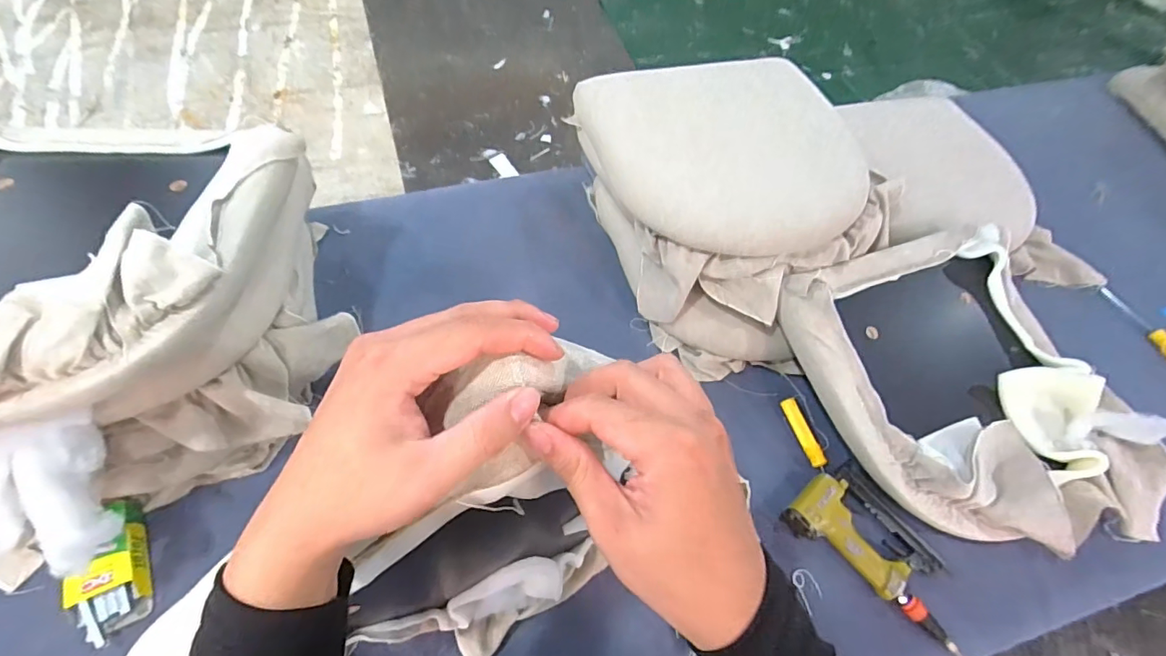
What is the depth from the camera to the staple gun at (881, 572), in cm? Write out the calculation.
Edges: (781, 514), (961, 653)
Physical span across the view ≈ 32.8 cm
Apparent span = √((961 − 781)² + (653 − 514)²) = 227 px
Focal length ≈ 510 px
Distance = focal length × physical span ÷ apparent span = 510 × 32.8 ÷ 227 = 73.7 cm
